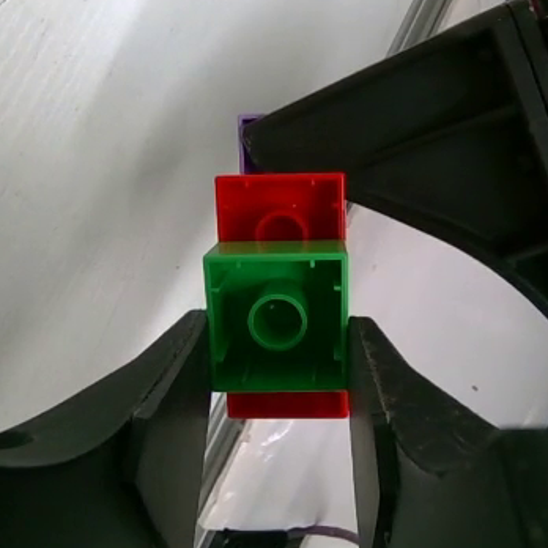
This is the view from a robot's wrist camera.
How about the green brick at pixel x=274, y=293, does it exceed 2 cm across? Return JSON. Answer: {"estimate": true}
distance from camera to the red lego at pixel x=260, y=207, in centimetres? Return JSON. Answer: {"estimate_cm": 15.3}
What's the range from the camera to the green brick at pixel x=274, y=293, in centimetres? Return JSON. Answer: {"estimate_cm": 13.4}
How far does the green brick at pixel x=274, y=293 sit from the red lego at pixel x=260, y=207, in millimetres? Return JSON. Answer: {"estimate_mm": 28}
